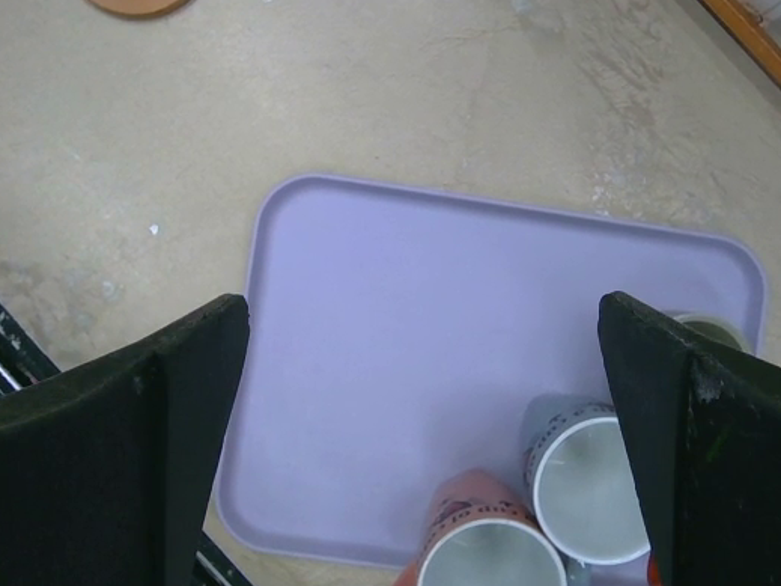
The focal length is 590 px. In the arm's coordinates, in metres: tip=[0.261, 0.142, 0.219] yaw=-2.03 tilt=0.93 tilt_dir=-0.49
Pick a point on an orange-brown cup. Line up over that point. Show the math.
Orange-brown cup: pixel (485, 544)
Going straight down, the gripper lands at: (410, 279)
Error right in the image ~ 0.035 m
Error up in the image ~ -0.130 m
Image right, in the arm's axes = (cos(yaw), sin(yaw)) = (cos(-2.03), sin(-2.03)) = (-0.443, -0.896)
Image up, in the arm's axes = (-sin(yaw), cos(yaw)) = (0.896, -0.443)
Move = error right * image right + error up * image up = 0.035 * (-0.443, -0.896) + (-0.130) * (0.896, -0.443) = (-0.132, 0.026) m
Target = tip + move = (0.261, 0.142) + (-0.132, 0.026) = (0.129, 0.168) m
Length of the move = sqrt((-0.132)**2 + 0.026**2) = 0.135 m
Already lined up (within 0.02 m)? 0.135 >= 0.02, so no
